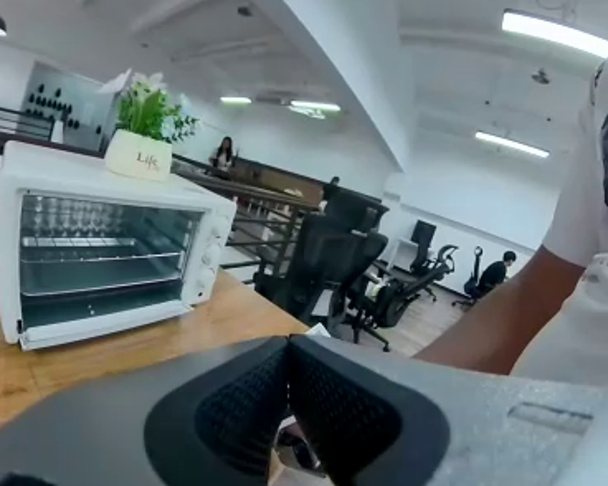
* **point (x=261, y=80) distance from lens:** 16.5 feet
* **lens-to-point (x=88, y=19) distance:** 8.6 feet
* **lens-to-point (x=256, y=43) distance:** 11.6 feet
* **point (x=509, y=116) depth (from camera):** 11.1 feet
* **point (x=451, y=55) distance from viewpoint:** 8.6 feet
* **point (x=166, y=187) depth:** 1.4 feet
* **point (x=407, y=83) depth:** 11.6 feet
